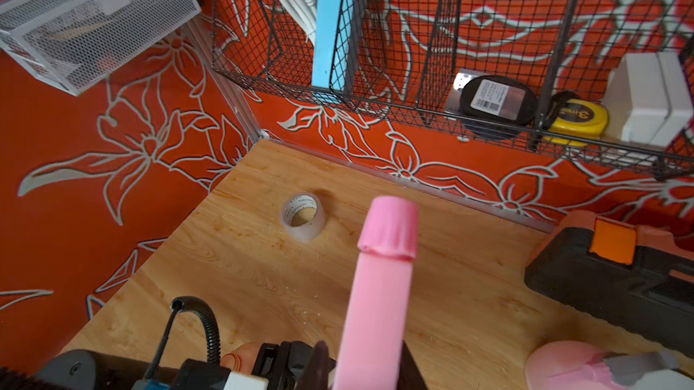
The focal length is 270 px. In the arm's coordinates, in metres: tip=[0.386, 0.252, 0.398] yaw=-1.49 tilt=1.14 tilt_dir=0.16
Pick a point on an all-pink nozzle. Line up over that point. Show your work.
All-pink nozzle: at (380, 301)
Going straight down, the gripper lands at: (363, 355)
Gap right in the picture ≈ 0.010 m
Gap up in the picture ≈ 0.005 m
Picture right, in the arm's axes = (cos(yaw), sin(yaw)) = (cos(-1.49), sin(-1.49)) = (0.081, -0.997)
Picture up, in the arm's axes = (-sin(yaw), cos(yaw)) = (0.997, 0.081)
Move = gap right * picture right + gap up * picture up = 0.010 * (0.081, -0.997) + 0.005 * (0.997, 0.081) = (0.006, -0.010) m
Goal = tip + move = (0.386, 0.252) + (0.006, -0.010) = (0.392, 0.242) m
Distance to move = sqrt(0.006^2 + (-0.010)^2) = 0.012 m
Already lined up (within 0.02 m)? 0.012 < 0.02, so yes
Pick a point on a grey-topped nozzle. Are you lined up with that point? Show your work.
Grey-topped nozzle: at (638, 362)
Going straight down, the gripper lands at: (363, 355)
Gap right in the picture ≈ 0.210 m
Gap up in the picture ≈ 0.025 m, ignoring height (the point only appears below the landing spot because of the viewpoint)
Picture right, in the arm's axes = (cos(yaw), sin(yaw)) = (cos(-1.49), sin(-1.49)) = (0.081, -0.997)
Picture up, in the arm's axes = (-sin(yaw), cos(yaw)) = (0.997, 0.081)
Move = gap right * picture right + gap up * picture up = 0.210 * (0.081, -0.997) + 0.025 * (0.997, 0.081) = (0.042, -0.207) m
Goal = tip + move = (0.386, 0.252) + (0.042, -0.207) = (0.428, 0.045) m
Distance to move = sqrt(0.042^2 + (-0.207)^2) = 0.211 m
Lined up (within 0.02 m)? 0.211 >= 0.02, so no
